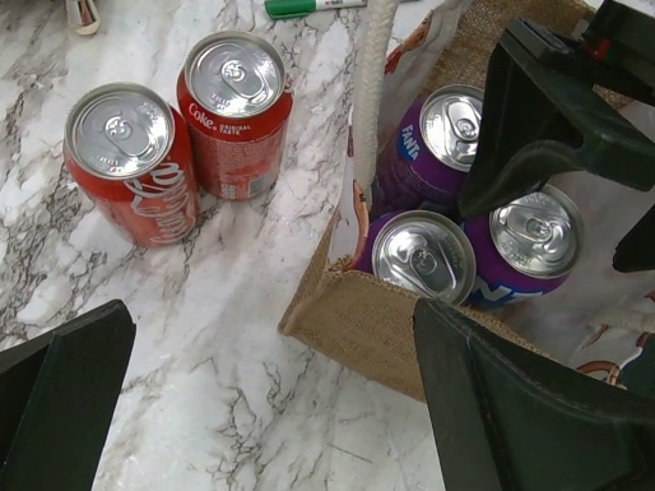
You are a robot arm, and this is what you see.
Could you tell me whether the red can at (x=126, y=147) would fit into a gap 10 centimeters wide?
yes

Say the depth of the purple can at (x=423, y=166). Roughly is fine.
27 centimeters

Estimate how far from the lens the beverage can at (x=417, y=249) is. Roughly is fine.
25 centimeters

